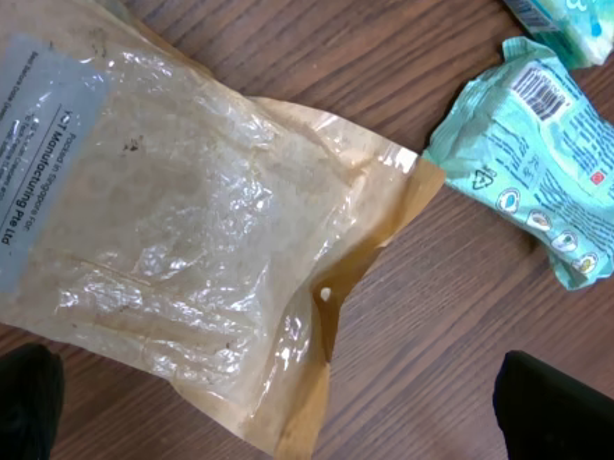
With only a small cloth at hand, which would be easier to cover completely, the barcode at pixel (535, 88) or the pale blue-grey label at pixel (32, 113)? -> the barcode
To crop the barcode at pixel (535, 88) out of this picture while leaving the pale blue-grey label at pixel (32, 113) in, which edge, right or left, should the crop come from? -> right
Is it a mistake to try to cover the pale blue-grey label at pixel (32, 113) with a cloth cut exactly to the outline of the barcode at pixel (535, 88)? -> yes
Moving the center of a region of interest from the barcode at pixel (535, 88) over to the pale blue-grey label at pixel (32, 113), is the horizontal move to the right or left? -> left
